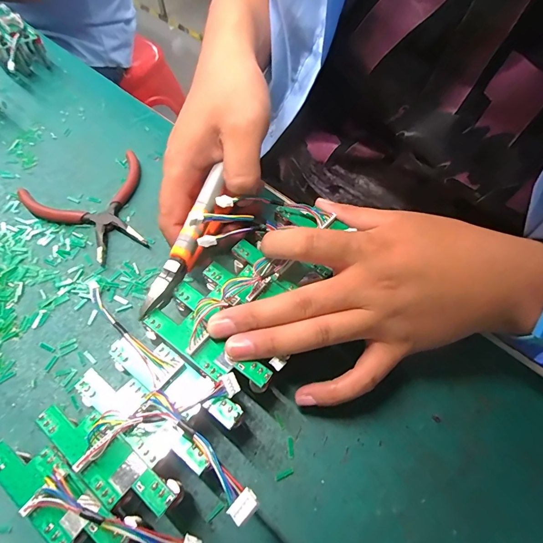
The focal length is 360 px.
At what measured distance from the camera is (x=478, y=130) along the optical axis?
20.8cm

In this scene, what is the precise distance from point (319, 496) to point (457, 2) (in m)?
0.27

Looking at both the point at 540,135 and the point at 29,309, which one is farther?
the point at 29,309

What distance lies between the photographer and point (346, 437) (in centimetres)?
22.6

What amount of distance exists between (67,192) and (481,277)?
0.34 metres

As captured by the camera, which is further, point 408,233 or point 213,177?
point 213,177

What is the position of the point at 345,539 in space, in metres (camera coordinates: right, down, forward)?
(0.041, 0.148, 0.200)

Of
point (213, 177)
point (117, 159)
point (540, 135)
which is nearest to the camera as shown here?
point (540, 135)

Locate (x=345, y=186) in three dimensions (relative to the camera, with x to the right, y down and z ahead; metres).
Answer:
(0.061, -0.070, 0.297)

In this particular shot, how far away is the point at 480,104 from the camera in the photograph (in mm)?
201

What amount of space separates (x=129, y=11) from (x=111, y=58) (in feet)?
0.35

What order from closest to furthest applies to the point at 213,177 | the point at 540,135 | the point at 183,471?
the point at 540,135, the point at 183,471, the point at 213,177

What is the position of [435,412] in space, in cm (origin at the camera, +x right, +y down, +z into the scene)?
(10.7, 9.2, 23.5)

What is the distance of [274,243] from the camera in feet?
0.72

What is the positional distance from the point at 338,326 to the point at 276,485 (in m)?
0.10

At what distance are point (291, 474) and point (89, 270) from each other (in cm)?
21.0

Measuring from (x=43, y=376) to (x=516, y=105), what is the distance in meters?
0.33

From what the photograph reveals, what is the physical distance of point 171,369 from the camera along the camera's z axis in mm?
200

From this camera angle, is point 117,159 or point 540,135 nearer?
point 540,135

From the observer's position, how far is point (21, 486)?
0.568 feet

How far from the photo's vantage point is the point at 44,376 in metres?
0.24

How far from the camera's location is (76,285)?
10.96 inches

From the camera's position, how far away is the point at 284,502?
0.676 ft
